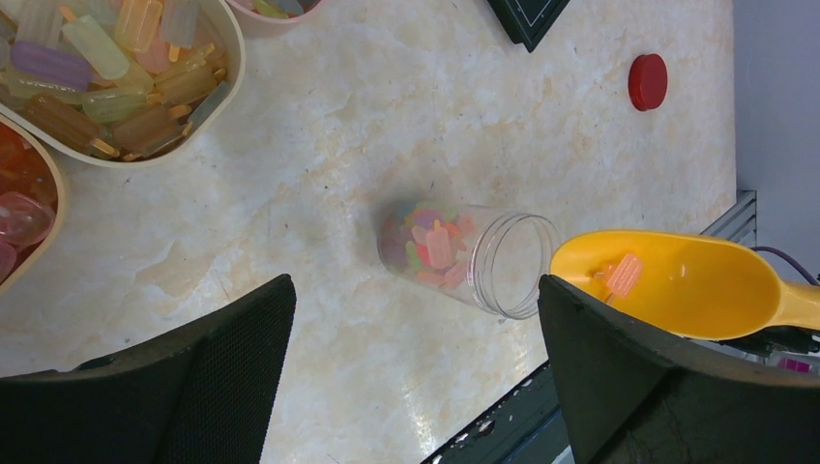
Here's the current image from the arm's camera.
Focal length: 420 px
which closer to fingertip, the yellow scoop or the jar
The jar.
